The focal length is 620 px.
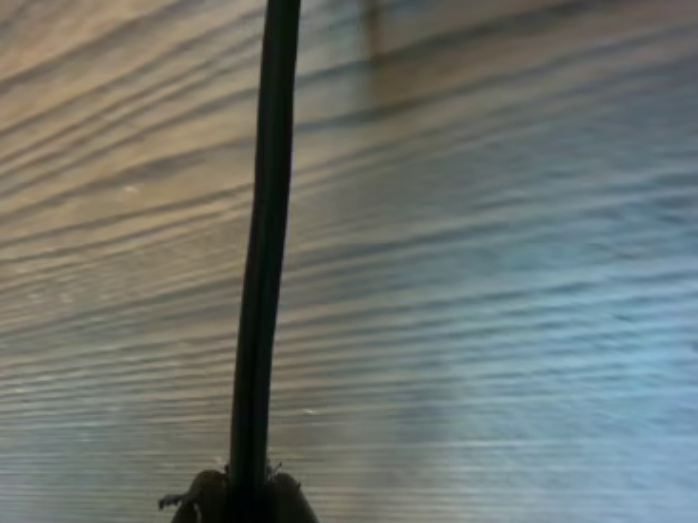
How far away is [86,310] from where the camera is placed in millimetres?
175

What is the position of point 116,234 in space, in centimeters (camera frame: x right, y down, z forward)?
(-6.2, -0.7, 15.9)

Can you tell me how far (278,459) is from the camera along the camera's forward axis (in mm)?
182

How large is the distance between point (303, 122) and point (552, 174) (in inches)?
1.96

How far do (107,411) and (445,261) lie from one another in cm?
12.7

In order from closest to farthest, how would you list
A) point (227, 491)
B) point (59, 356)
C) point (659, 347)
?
1. point (227, 491)
2. point (659, 347)
3. point (59, 356)

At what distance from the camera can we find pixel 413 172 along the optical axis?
0.424 feet

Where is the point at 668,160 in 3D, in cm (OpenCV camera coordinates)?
(5.5, -1.8, 11.7)

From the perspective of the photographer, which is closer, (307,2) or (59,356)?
(307,2)

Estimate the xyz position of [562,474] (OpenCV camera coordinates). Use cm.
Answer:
(5.1, 5.2, 15.6)

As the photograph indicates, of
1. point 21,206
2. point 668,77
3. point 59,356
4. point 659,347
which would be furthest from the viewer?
point 59,356

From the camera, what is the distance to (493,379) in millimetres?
148

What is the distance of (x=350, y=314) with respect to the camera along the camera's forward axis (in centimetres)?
15.0

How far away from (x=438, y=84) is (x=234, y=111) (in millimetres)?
43

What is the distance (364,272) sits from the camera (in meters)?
0.144

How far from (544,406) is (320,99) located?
0.086 meters

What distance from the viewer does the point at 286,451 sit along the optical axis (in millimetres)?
180

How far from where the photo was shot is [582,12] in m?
0.109

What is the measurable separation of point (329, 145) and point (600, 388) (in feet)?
0.259

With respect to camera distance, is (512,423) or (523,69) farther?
(512,423)

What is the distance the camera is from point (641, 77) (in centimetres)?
11.1

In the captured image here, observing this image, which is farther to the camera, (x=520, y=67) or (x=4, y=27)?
(x=4, y=27)
